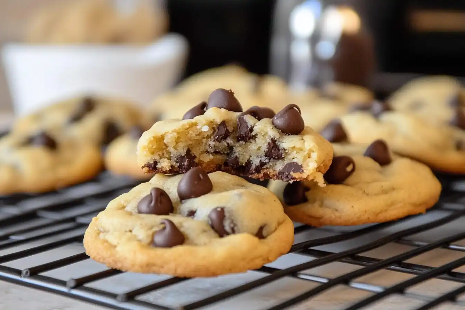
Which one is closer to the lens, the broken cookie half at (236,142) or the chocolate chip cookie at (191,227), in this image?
chocolate chip cookie

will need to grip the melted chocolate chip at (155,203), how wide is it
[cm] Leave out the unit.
1.0

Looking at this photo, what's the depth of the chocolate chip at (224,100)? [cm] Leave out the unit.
27.8

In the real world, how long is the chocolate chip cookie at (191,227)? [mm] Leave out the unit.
61

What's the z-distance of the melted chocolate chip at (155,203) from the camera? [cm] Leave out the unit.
24.9

